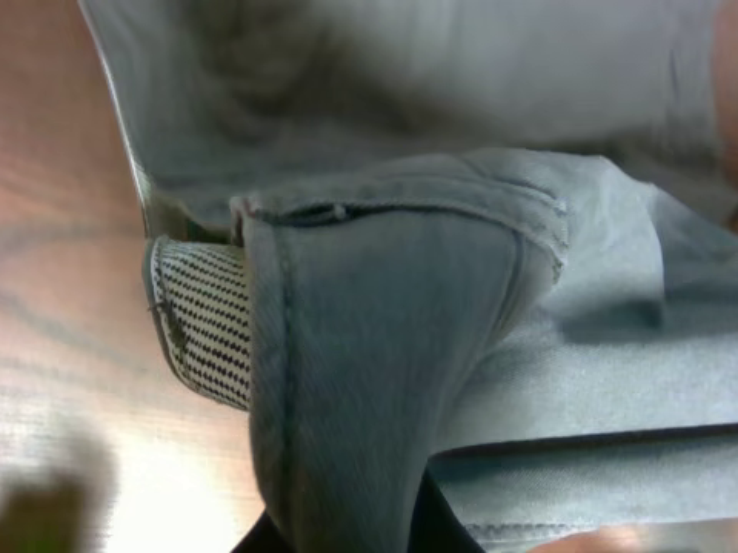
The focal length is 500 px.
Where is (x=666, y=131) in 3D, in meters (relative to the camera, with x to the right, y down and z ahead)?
(0.261, -0.128, 0.441)

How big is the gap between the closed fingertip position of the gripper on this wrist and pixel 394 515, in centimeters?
3.4

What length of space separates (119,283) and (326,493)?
22.8cm

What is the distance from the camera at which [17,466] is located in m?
0.240

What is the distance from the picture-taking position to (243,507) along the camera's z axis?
0.290 m

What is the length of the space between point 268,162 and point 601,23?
0.307 metres

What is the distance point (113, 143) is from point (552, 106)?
1.013 ft

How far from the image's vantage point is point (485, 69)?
35.4cm

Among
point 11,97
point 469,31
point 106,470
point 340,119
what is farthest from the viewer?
point 469,31

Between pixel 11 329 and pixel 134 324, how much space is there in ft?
0.181

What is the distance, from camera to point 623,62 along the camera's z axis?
0.415 metres

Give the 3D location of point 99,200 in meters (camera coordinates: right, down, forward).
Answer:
(-0.138, -0.039, 0.251)

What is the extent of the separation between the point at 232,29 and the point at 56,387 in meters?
0.213

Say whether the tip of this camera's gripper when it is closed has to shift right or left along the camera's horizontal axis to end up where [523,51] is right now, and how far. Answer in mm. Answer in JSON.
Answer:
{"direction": "right", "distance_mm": 117}

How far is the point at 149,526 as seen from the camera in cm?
26.7

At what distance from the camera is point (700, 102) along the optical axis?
0.461 metres

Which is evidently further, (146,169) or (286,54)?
(286,54)

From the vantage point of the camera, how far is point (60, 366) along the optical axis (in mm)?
246

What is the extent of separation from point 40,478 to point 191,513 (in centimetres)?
7.9

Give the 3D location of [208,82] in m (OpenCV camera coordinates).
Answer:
(-0.089, -0.108, 0.273)

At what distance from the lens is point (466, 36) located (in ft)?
1.131

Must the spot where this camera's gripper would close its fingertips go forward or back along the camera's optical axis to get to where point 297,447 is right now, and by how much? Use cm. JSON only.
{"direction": "back", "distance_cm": 2.4}

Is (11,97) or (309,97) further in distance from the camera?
(309,97)

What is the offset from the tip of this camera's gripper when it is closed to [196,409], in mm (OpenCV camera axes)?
(-94, 40, 181)

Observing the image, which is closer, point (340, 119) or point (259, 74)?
point (259, 74)

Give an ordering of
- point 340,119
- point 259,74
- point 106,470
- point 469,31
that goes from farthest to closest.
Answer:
point 469,31 > point 340,119 > point 259,74 > point 106,470

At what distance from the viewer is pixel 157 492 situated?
0.882ft
